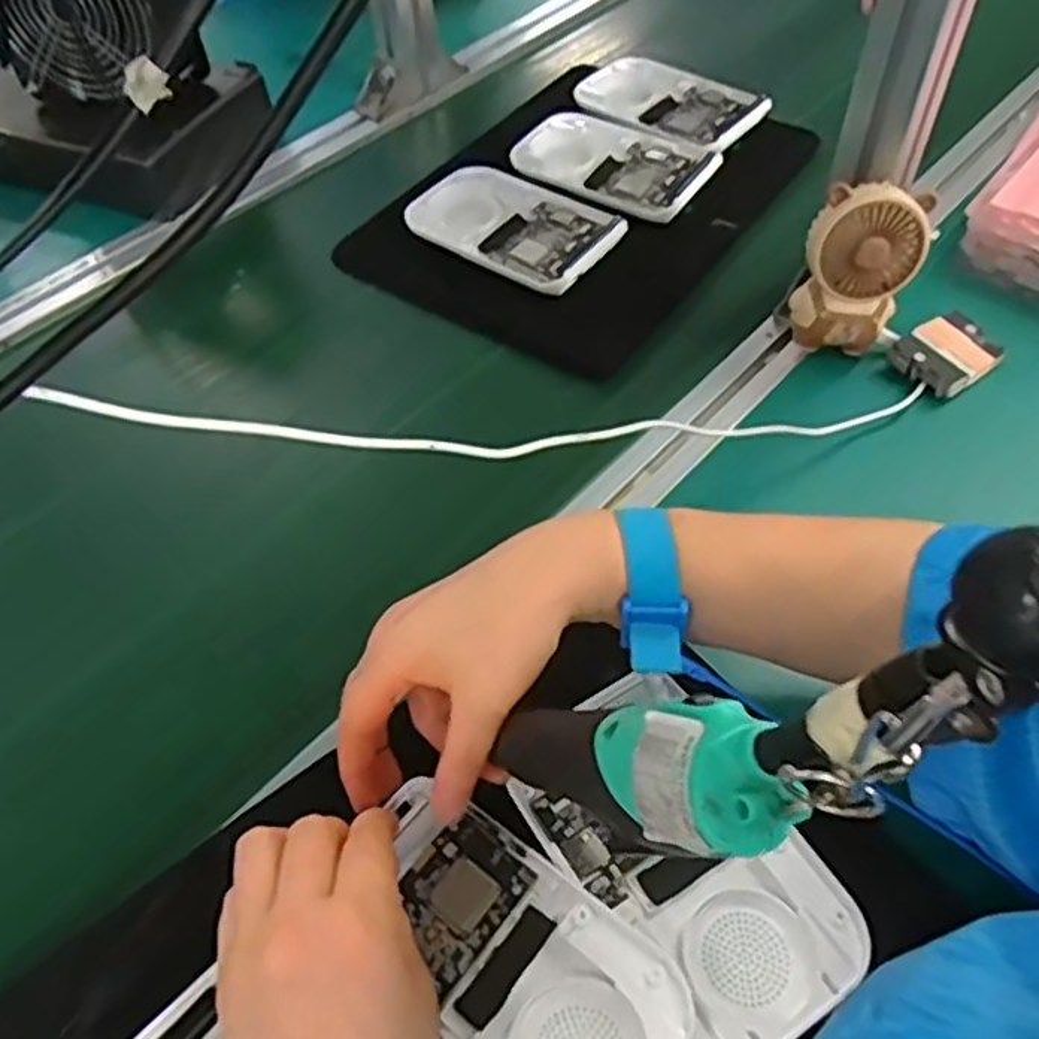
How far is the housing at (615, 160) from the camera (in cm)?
71.0
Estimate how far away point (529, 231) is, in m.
0.66
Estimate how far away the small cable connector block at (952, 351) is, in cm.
57.2
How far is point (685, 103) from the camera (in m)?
0.75
